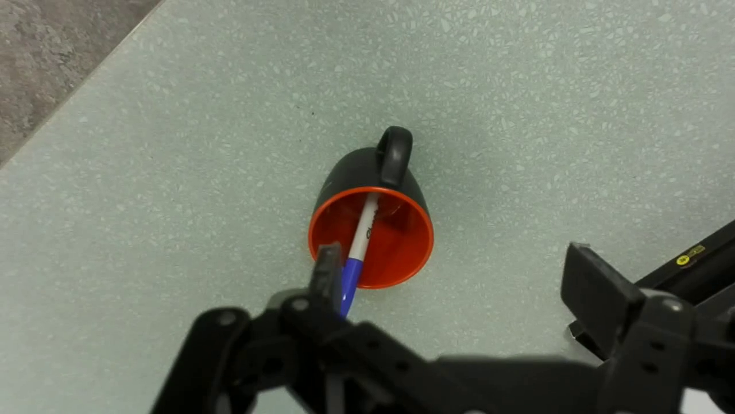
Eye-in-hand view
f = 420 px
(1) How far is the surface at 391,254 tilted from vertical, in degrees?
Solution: 7
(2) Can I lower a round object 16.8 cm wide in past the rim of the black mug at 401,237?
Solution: No.
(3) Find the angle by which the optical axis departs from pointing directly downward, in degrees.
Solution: 31
